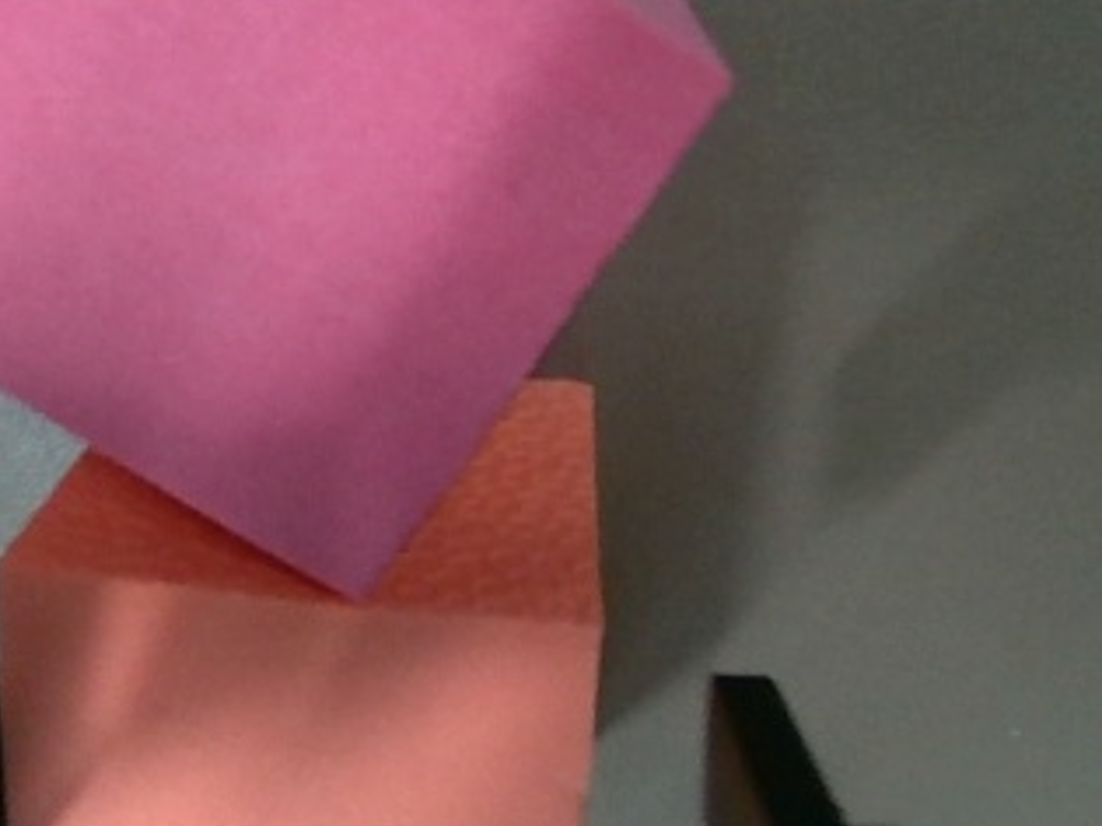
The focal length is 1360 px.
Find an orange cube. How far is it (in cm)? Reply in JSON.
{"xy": [306, 796], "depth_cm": 13.5}
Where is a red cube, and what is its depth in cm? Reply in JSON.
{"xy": [264, 229], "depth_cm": 11.7}
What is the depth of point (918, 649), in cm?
19.1
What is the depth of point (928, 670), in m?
0.192
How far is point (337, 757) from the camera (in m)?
0.133
